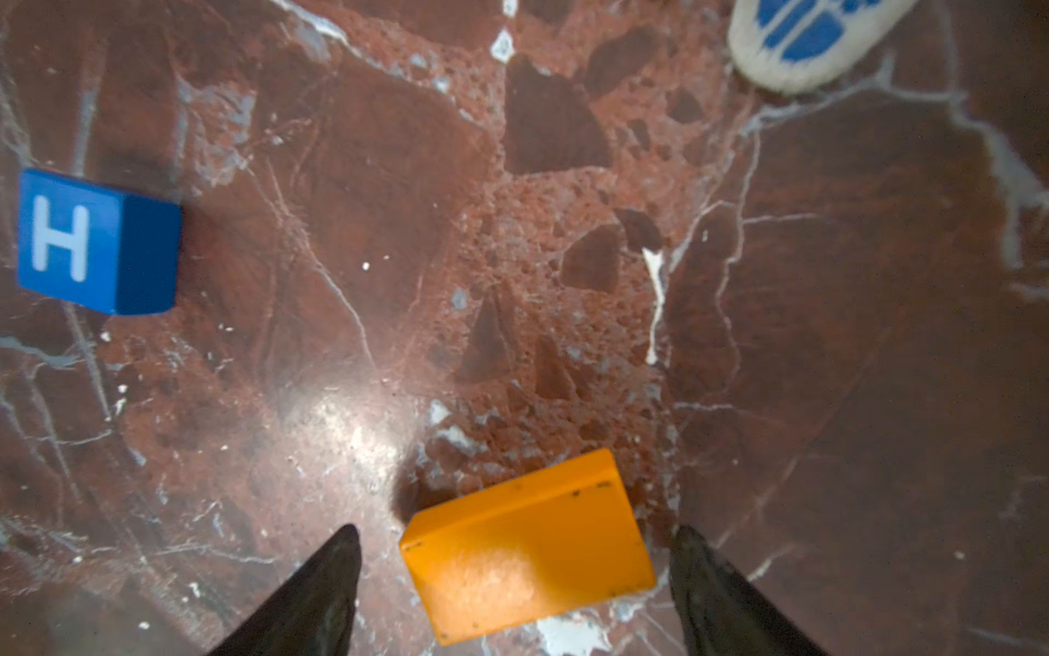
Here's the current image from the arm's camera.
### Estimate the actual length of the orange block at pixel (530, 550).
[1] 57 millimetres
[2] 123 millimetres
[1]

### distance from camera to the orange block at pixel (530, 550)?
[1] 55 millimetres
[2] 89 millimetres
[2]

